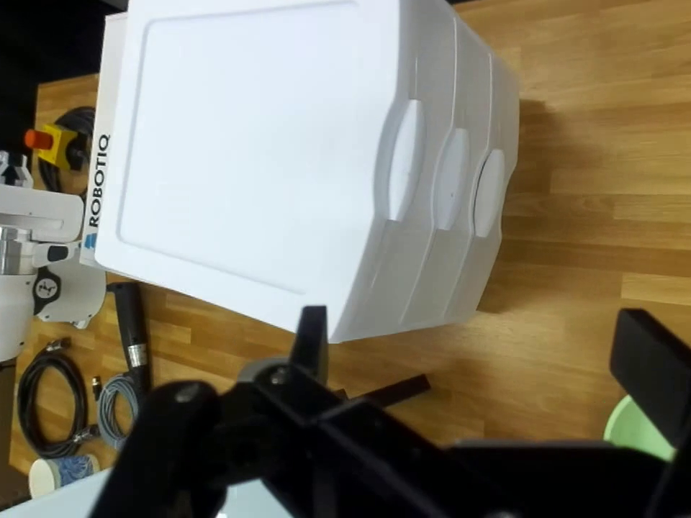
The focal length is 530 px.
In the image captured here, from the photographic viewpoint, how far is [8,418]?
4.643 ft

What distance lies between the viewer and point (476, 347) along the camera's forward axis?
24.27 inches

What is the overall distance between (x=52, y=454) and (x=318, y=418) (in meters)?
1.26

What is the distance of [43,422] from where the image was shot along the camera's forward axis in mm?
1230

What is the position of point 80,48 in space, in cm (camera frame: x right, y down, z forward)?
(-99.9, -79.9, 206.8)

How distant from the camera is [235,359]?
872 millimetres

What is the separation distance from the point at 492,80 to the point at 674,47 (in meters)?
0.20

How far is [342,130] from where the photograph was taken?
38.8cm

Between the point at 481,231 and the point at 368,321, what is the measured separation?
150 mm

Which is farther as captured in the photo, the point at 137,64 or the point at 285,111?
the point at 137,64

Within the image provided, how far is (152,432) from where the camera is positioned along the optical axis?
3.84 inches

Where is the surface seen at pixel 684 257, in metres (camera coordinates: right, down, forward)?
(0.327, -0.001, 0.493)

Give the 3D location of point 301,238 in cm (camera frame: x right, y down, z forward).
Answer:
(-3.3, -1.6, 40.7)

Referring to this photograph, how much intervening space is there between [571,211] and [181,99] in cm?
41.2

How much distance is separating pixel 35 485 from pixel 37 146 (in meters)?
0.68

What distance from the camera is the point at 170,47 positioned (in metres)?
0.52

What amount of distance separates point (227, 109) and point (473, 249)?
254 millimetres

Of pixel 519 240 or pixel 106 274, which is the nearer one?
pixel 519 240

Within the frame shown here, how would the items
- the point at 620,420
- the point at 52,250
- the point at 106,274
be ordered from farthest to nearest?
the point at 106,274 > the point at 52,250 > the point at 620,420

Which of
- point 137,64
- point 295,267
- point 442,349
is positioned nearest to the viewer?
point 295,267

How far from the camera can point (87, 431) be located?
1096 millimetres

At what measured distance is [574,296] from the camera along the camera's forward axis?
553 millimetres

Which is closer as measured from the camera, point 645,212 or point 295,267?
point 295,267
